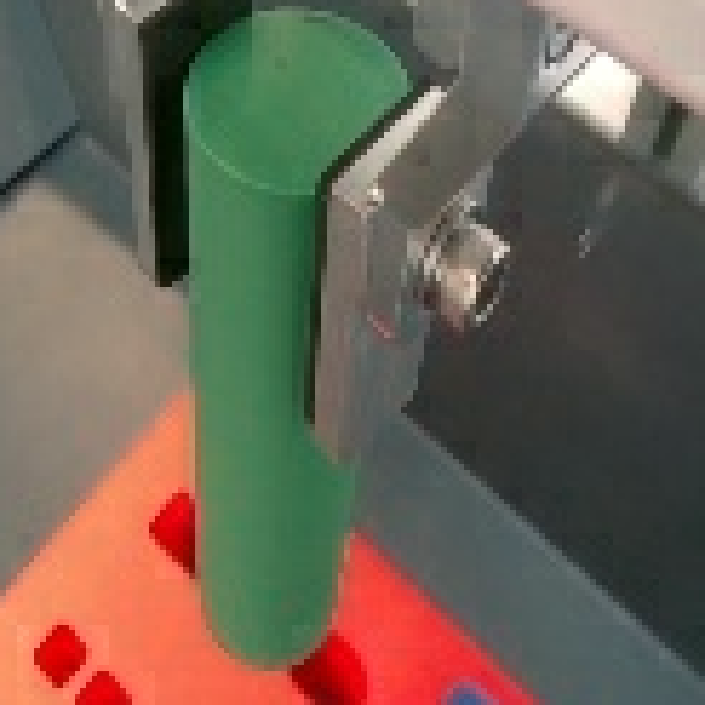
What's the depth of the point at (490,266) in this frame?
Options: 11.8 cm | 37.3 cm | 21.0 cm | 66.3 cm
11.8 cm
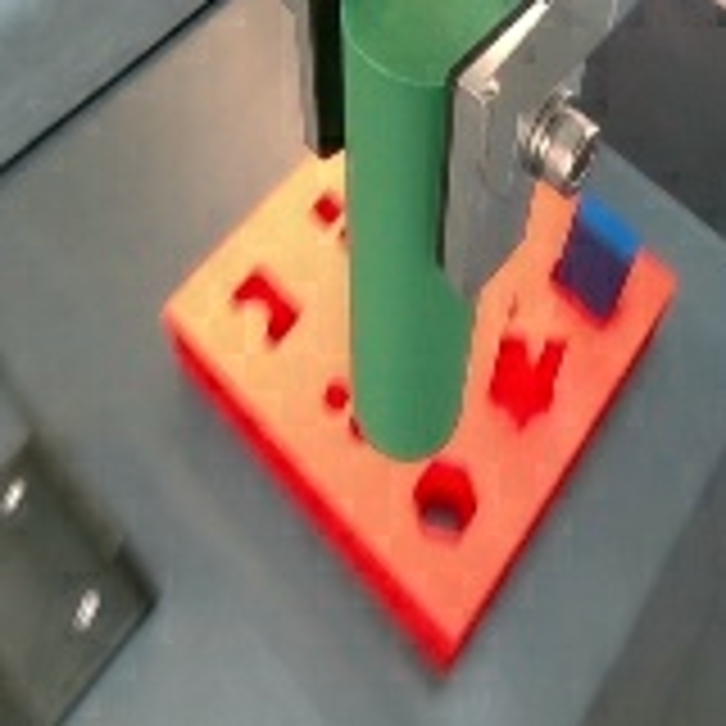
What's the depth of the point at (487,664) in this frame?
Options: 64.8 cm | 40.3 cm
40.3 cm
